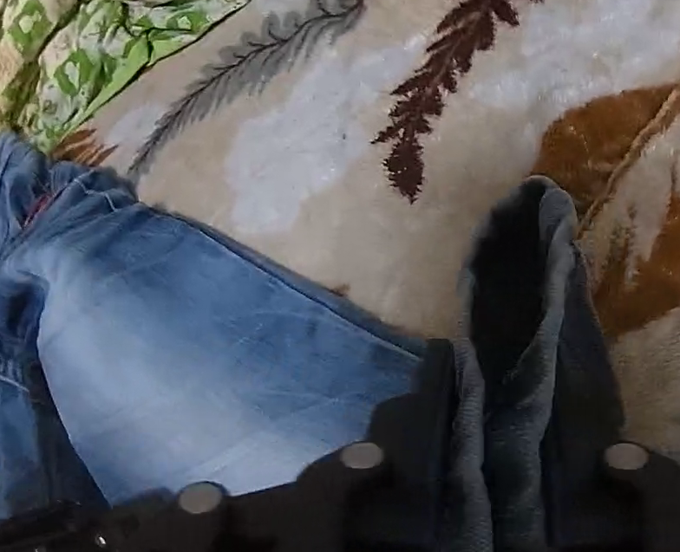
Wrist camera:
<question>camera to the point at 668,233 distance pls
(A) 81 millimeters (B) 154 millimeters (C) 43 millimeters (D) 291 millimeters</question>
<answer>B</answer>
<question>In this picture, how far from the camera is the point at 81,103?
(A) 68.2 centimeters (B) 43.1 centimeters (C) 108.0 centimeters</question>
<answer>B</answer>
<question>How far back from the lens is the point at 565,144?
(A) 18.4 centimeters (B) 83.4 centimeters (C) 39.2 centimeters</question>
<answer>A</answer>
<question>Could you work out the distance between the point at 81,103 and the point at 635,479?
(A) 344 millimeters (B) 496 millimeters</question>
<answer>B</answer>
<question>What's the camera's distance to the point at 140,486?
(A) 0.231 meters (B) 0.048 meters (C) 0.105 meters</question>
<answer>A</answer>
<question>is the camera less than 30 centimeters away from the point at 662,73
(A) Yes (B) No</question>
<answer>A</answer>
